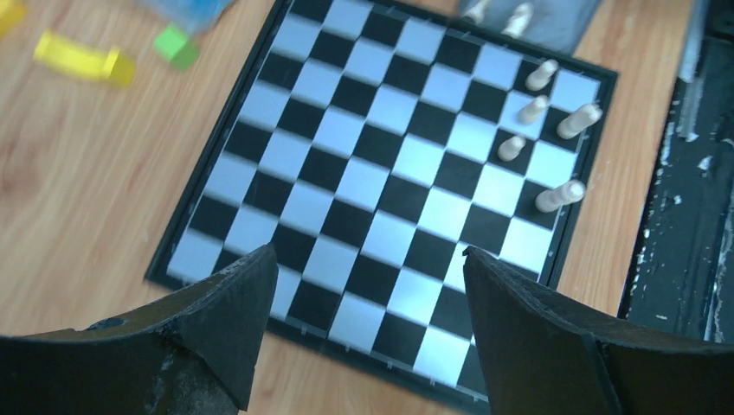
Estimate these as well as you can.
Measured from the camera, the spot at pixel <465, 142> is 31.9 cm away.
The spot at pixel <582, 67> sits 33.0 cm from the camera.
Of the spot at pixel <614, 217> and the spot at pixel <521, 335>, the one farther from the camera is the spot at pixel <614, 217>.
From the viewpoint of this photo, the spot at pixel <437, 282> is 30.0 cm away.
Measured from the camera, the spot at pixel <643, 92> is 34.8 cm away.
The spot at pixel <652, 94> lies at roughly 34.7 cm from the camera.
